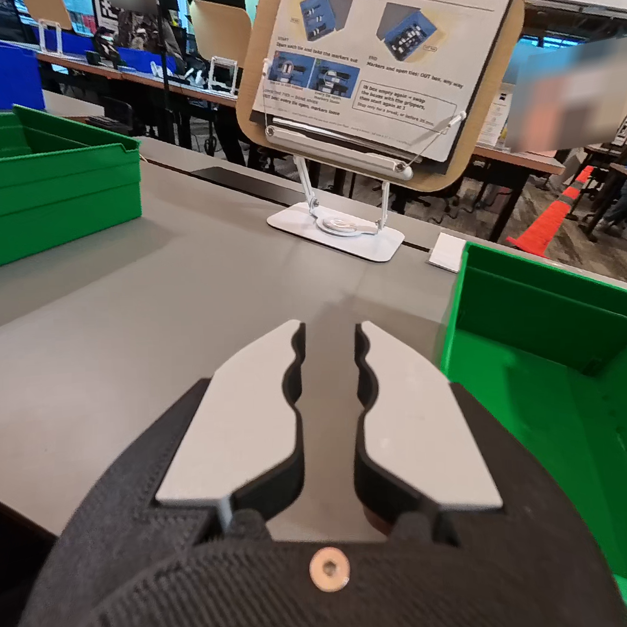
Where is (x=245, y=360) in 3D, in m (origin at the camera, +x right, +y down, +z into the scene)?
(-0.021, 0.016, 0.104)

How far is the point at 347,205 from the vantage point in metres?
0.752

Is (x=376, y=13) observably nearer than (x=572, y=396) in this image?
No

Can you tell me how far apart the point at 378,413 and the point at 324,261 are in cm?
43.3

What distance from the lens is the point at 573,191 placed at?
2.505m

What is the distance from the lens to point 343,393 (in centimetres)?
28.9

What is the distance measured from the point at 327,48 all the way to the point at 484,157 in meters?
1.556

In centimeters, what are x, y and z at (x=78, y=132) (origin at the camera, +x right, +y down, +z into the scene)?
(-33.0, -25.2, 51.2)

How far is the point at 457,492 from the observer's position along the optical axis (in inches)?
2.42

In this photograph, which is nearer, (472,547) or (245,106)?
(472,547)

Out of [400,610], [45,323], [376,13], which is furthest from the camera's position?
[376,13]

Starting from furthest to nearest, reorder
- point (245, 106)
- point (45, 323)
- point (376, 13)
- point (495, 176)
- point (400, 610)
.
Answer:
point (495, 176) → point (245, 106) → point (376, 13) → point (45, 323) → point (400, 610)

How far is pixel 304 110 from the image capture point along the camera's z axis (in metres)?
0.475

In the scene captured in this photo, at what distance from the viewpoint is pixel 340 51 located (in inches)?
17.99

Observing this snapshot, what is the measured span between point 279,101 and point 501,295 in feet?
1.293

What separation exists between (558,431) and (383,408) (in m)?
0.301

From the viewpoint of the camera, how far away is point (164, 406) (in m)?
0.254

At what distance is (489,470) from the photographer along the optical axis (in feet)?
0.215

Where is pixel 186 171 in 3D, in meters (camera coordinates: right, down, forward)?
(-0.270, -0.301, 0.761)

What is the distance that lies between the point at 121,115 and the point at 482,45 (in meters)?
0.726

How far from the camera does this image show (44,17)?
88.55 inches

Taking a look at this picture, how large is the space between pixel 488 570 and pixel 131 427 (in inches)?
9.87

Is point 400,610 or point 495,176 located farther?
point 495,176
